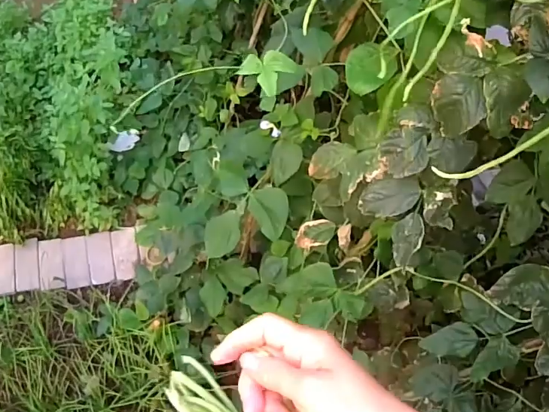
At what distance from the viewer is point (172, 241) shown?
1379 mm

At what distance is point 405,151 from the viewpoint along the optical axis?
2.055 feet

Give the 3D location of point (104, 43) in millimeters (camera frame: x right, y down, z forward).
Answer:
(-588, -525, 1403)

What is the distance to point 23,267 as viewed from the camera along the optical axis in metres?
1.481

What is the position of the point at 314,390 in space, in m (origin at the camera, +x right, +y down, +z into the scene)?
(0.021, 0.112, 0.268)

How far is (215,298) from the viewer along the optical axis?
124.4 cm

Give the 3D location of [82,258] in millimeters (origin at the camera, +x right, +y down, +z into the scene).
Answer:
(-692, 174, 1540)

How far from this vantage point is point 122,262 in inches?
63.00

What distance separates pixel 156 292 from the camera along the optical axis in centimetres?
139.1

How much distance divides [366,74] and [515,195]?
0.955 ft

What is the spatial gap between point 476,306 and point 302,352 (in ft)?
1.509

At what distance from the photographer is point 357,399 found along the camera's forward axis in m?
0.261

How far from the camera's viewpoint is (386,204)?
69.3 centimetres

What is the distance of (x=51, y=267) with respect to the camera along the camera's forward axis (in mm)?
1446
